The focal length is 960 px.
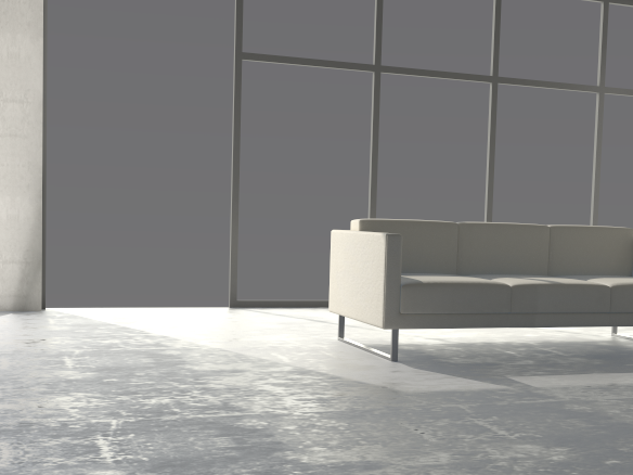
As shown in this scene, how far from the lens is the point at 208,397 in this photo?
3.44m

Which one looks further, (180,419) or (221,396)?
(221,396)

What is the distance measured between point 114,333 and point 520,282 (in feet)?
7.11

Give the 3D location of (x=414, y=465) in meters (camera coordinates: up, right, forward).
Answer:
(-0.61, 0.26, 2.53)

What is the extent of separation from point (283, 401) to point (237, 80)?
3.76 metres

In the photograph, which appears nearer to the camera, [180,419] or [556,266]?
[180,419]

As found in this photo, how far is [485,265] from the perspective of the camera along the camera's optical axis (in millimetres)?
5187

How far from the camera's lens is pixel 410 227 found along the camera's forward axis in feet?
16.6

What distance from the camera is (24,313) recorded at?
604 centimetres

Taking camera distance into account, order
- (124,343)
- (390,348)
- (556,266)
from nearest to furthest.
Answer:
(390,348)
(124,343)
(556,266)

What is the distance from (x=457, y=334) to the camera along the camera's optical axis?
554cm

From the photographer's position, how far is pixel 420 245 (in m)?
5.06

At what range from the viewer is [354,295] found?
15.6 feet

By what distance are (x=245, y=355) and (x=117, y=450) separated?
6.15 ft

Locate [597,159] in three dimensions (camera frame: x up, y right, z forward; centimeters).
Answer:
(62, 226, 763)

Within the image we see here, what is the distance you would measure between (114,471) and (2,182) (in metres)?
4.08

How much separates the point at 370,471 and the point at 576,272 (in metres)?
3.21

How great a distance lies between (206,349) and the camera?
4658 millimetres

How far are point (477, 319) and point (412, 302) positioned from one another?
36cm

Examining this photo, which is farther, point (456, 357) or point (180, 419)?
point (456, 357)

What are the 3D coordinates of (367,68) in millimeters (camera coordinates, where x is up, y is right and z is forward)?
(1214, 377, 7023)

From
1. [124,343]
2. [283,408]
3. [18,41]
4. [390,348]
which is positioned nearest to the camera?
[283,408]

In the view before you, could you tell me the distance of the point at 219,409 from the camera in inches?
127
